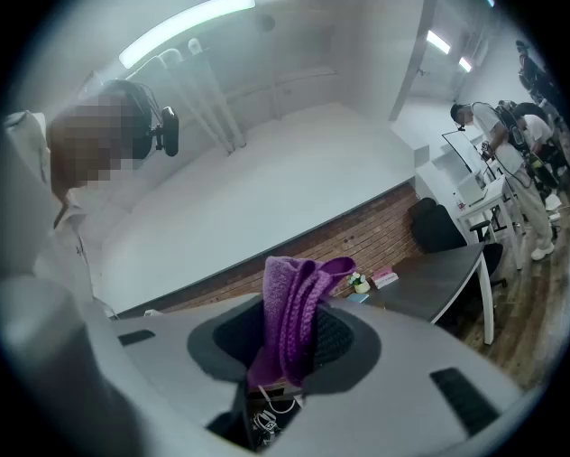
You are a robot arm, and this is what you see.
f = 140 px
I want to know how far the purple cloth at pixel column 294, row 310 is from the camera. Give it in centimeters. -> about 8.5 centimeters
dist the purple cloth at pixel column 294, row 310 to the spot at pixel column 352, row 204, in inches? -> about 49.7 inches
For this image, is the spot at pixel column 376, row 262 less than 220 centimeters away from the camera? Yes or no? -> yes
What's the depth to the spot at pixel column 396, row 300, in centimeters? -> about 57.2 centimeters
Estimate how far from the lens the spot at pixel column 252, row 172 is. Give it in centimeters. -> about 141.0 centimeters
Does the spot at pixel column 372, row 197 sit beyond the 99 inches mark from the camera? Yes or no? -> no
